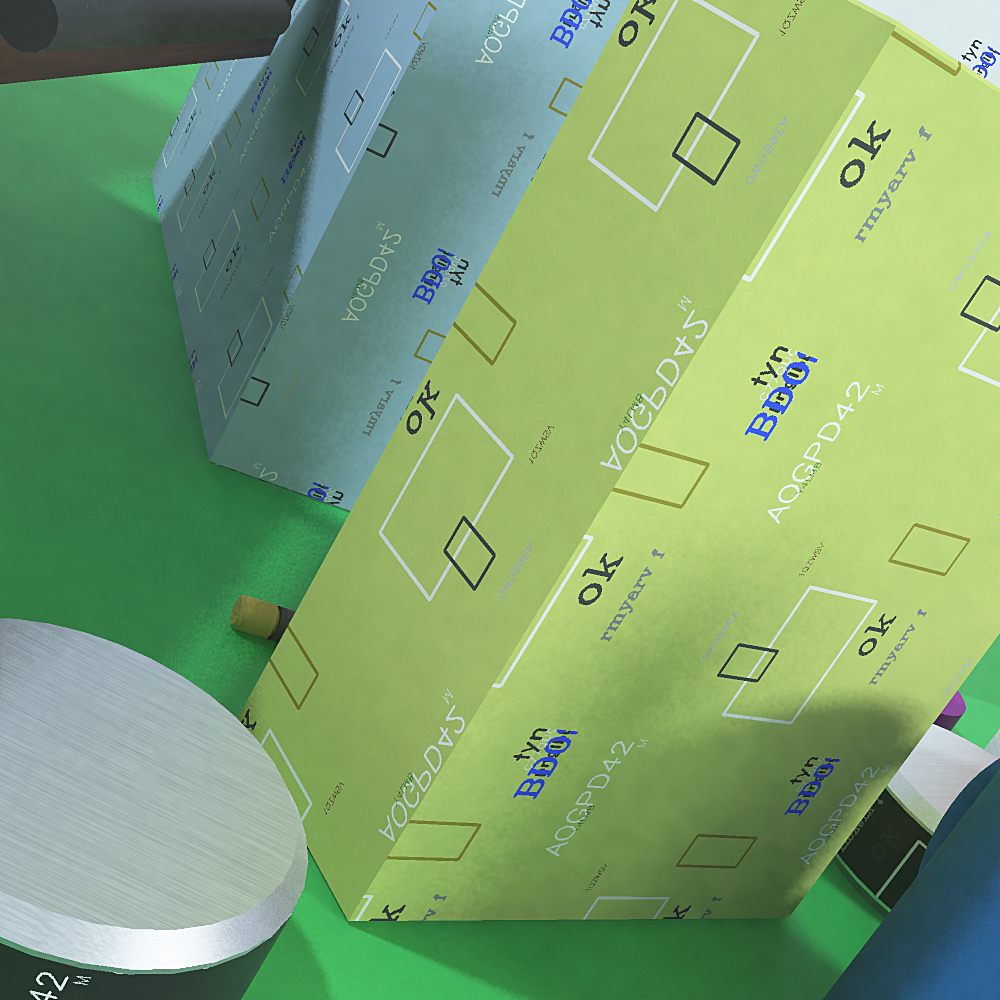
> Can you tell if the spot at (x=246, y=445) is more than 800 mm away from the camera?
No.
> Need depth of the spot at (x=517, y=121) from the camera. Give it in millimeters. Roughly is fine.
442 mm.
> What's the range from the camera to the spot at (x=747, y=218) (millimeters)? Roughly is fine.
262 mm.
> Which has the lower depth value, the spot at (x=415, y=664) or the spot at (x=245, y=607)?
The spot at (x=415, y=664).
> Please tell me the depth of the spot at (x=104, y=655) as seen from the camera. Give it in millimeters. Roughly is fine.
285 mm.
> Not the pixel distance, the real one: how far is the spot at (x=539, y=594) from the spot at (x=415, y=664) (millimeters)? Roughly is fine.
38 mm.
> Depth reading at the spot at (x=539, y=594) (millimeters)? Roughly is fine.
285 mm.
